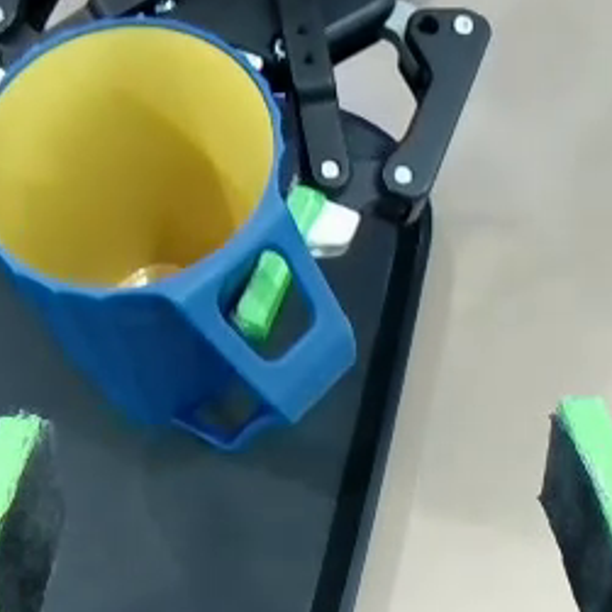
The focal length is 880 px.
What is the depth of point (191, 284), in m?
0.186
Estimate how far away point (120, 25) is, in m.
0.224
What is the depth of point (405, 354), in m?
0.325
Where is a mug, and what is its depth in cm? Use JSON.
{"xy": [125, 147], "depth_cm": 25.5}
